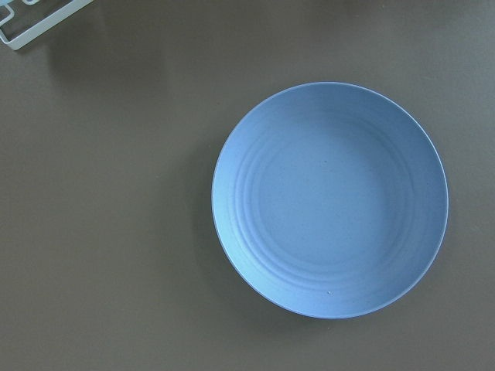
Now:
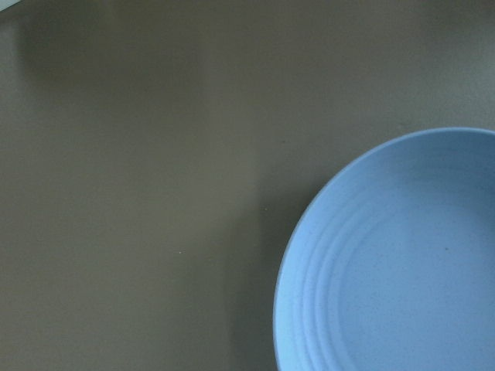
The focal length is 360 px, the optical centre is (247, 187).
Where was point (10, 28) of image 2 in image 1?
[43, 46]
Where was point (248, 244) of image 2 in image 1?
[200, 168]
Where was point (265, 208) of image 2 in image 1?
[209, 145]
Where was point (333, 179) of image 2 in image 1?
[244, 119]
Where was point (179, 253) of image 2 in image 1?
[157, 176]
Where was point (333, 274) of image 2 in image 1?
[254, 182]
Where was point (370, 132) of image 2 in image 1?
[273, 93]
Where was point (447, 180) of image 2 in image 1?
[324, 118]
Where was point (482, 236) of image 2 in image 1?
[349, 152]
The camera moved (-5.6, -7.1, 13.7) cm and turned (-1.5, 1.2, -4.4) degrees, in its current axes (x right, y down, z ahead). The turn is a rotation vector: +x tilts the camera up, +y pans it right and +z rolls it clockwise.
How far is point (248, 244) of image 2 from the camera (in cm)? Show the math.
Same point in image 1: (200, 168)
Lens distortion: small
With the camera's turn undone = (200, 168) rotated by (1.5, -1.2, 4.4) degrees = (194, 155)
Shift in y = 155 - 244 = -89 px
Pixels from centre = 155 - 187 = -32 px
Depth = (focal length · move down - pixels from centre · move ahead) / shift = (360 · (-7.1) - (-32) · 13.7) / (-89) = (-2556 - (-438.4)) / (-89) = -2117.6 / (-89) = 23.8 cm
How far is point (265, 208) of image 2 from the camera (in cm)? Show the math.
Same point in image 1: (209, 145)
Lens distortion: small
With the camera's turn undone = (209, 145) rotated by (1.5, -1.2, 4.4) degrees = (205, 132)
Shift in y = 132 - 208 = -76 px
Pixels from centre = 132 - 187 = -55 px
Depth = (focal length · move down - pixels from centre · move ahead) / shift = (360 · (-7.1) - (-55) · 13.7) / (-76) = (-2556 - (-753.5)) / (-76) = -1802.5 / (-76) = 23.7 cm
